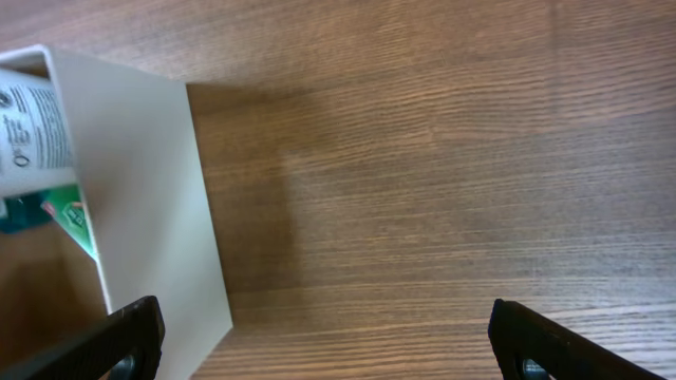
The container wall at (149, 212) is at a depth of 7 inches.
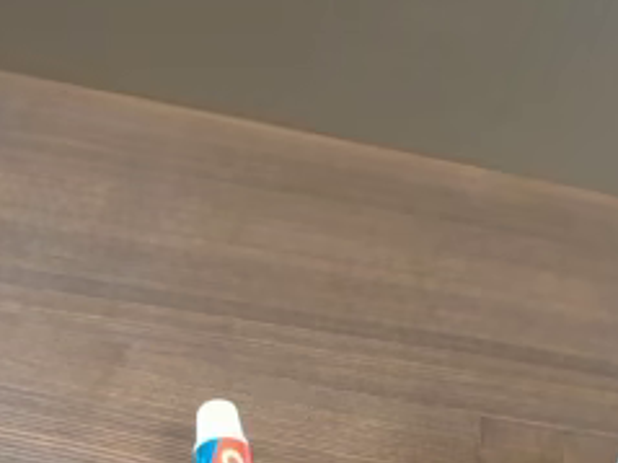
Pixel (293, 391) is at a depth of 15 inches.
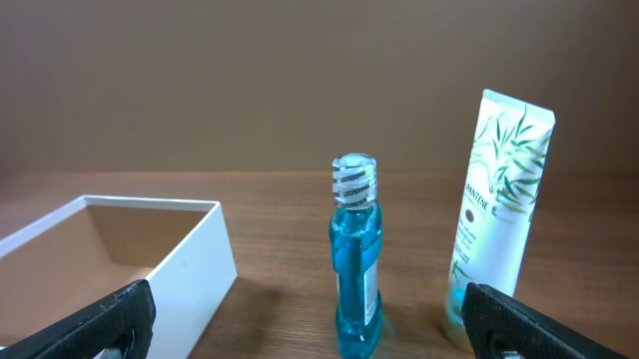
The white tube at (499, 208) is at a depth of 8 inches.
